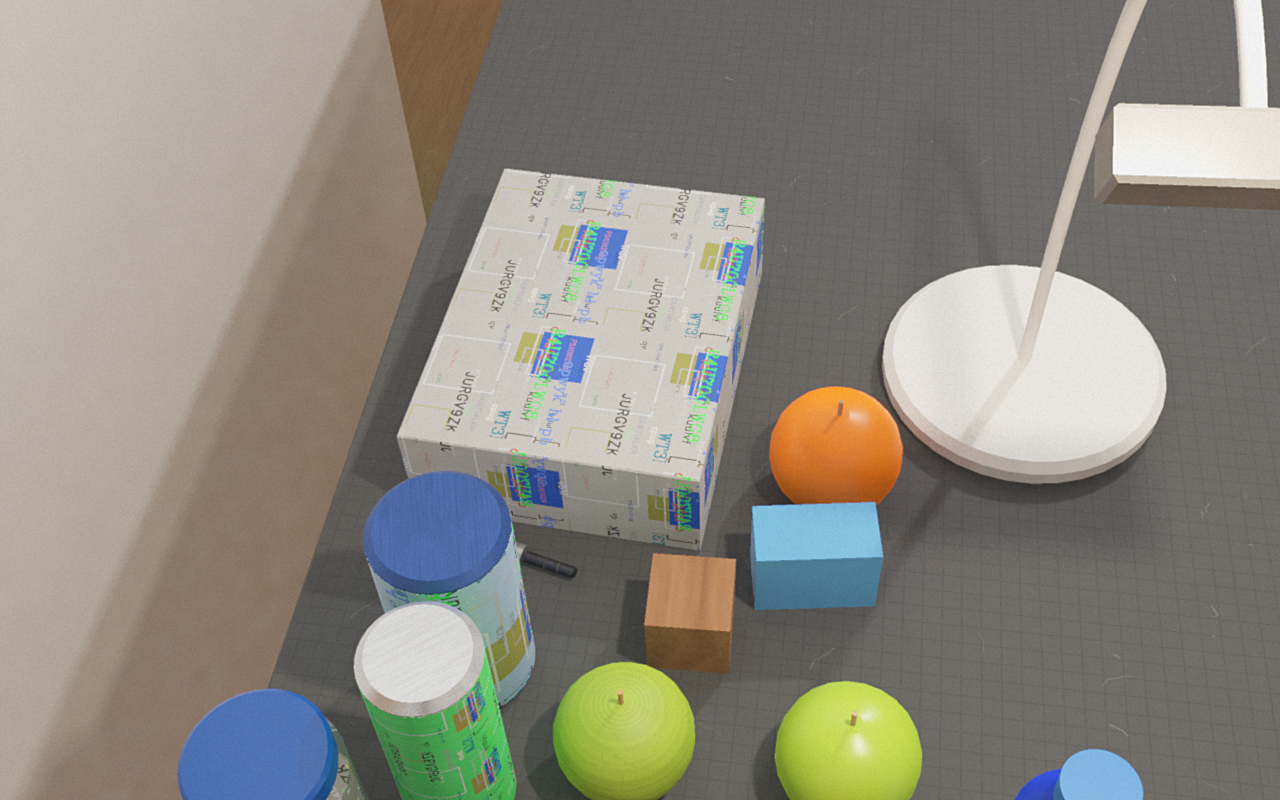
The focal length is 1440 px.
<question>How wide do my fingers need to spread to hold the block at pixel 815,556? I need it in inches.</question>
<answer>2.6 in</answer>
<question>Jaw opening for the cube at pixel 690,613? I need it in inches.</question>
<answer>1.7 in</answer>
<question>What is the distance between the box at pixel 593,354 and the block at pixel 815,556, measured point to point? I need it in inches.</question>
<answer>6.5 in</answer>
<question>Can you tell me which is farther away, the box at pixel 593,354 or the can at pixel 435,704?</question>
<answer>the box</answer>
